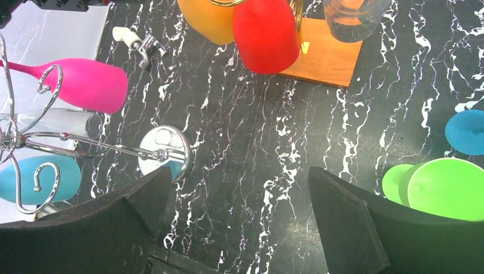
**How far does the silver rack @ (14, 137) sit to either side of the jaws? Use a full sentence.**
The side-to-side move that centers the gripper on the silver rack @ (14, 137) is 0.266 metres to the left.

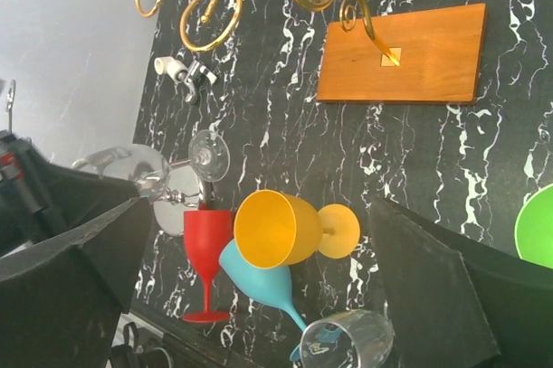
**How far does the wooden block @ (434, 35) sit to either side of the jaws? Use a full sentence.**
The side-to-side move that centers the gripper on the wooden block @ (434, 35) is 0.226 metres to the right.

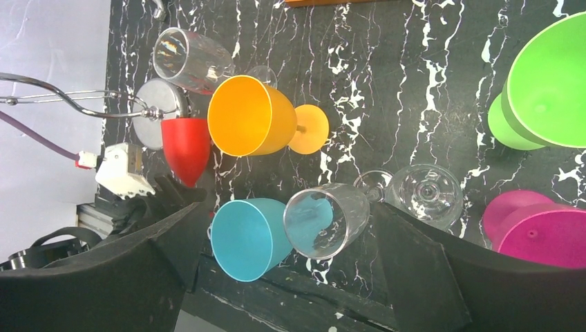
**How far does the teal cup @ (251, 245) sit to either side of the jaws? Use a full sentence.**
The side-to-side move that centers the gripper on the teal cup @ (251, 245) is 0.041 metres to the left.

